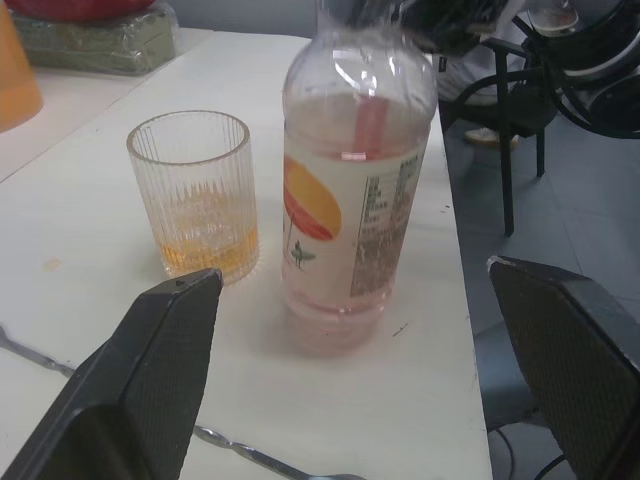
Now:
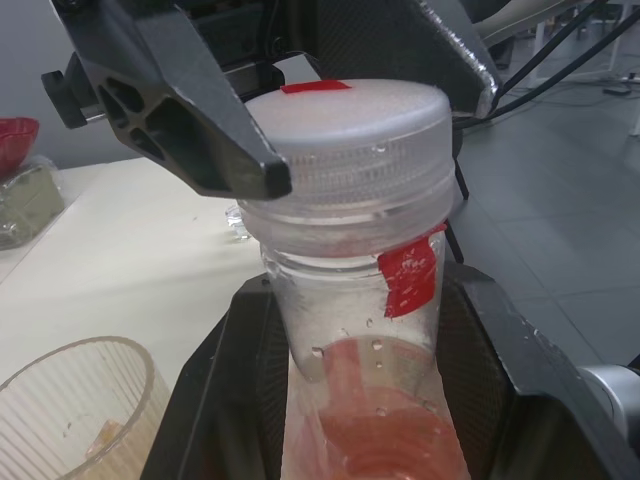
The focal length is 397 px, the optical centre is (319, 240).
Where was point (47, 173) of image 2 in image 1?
[168, 21]
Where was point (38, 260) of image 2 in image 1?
[150, 90]
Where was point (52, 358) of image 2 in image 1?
[182, 113]
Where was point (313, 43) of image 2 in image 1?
out of view
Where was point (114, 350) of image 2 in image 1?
[223, 120]
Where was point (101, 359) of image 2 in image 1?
[213, 124]
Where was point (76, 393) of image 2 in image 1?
[192, 142]
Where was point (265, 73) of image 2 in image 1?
out of view
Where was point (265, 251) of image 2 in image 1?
out of view
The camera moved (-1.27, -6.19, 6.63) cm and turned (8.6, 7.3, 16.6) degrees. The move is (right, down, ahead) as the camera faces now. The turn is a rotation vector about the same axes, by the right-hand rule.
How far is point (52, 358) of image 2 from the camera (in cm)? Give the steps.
Same point in image 1: (182, 113)
Lens distortion: small
With the camera's turn undone = (182, 113) rotated by (-8.6, -7.3, -16.6) degrees = (104, 222)
Parallax in y = 222 - 358 = -136 px
Pixels from centre = 222 - 240 = -18 px
Depth = (focal length × move down - pixels from centre × move ahead) / parallax = (397 × (-6.19) - (-18) × 6.63) / (-136) = (-2457.43 - (-119.34)) / (-136) = -2338.09 / (-136) = 17.2 cm
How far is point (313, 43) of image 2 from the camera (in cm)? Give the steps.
Same point in image 1: out of view, so can't triangulate
Estimated depth ≈ 9.5 cm
